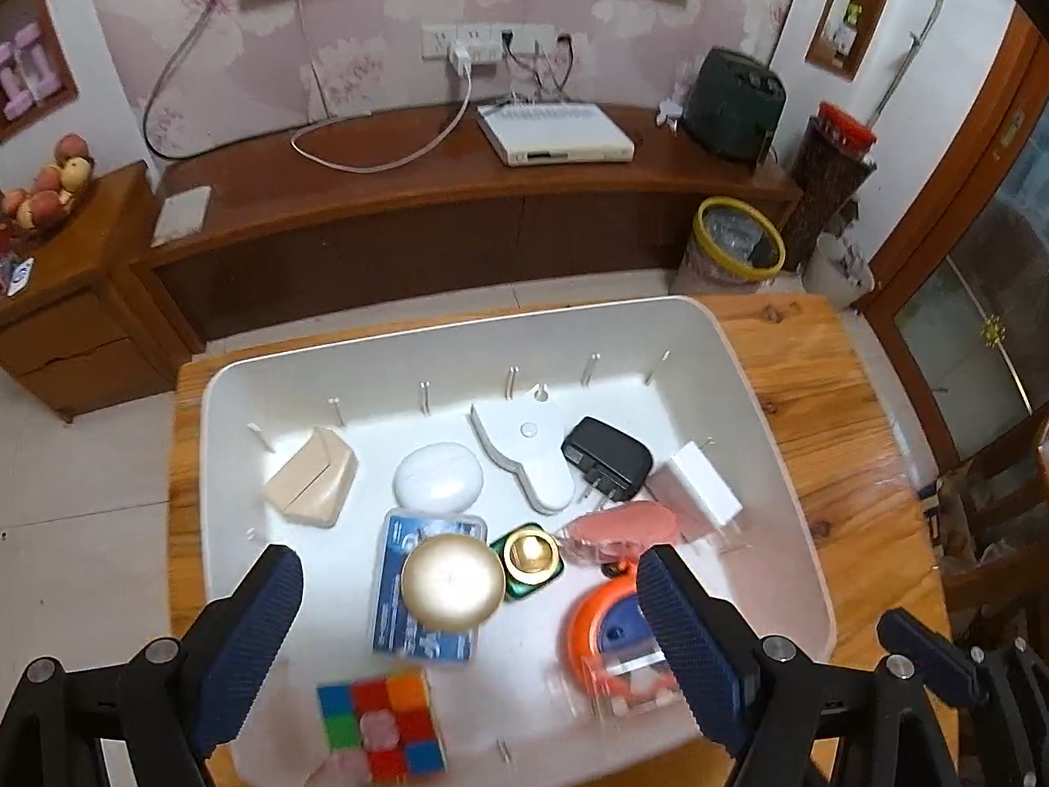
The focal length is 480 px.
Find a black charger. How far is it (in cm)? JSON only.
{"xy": [608, 458], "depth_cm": 29.4}
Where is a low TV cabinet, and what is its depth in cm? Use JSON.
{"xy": [464, 198], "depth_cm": 90.0}
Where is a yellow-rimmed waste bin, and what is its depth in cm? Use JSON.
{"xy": [732, 245], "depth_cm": 100.7}
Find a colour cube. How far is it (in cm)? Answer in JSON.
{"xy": [387, 719], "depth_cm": 19.5}
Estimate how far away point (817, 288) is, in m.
1.250
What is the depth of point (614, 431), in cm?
30.3
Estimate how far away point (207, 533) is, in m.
0.202
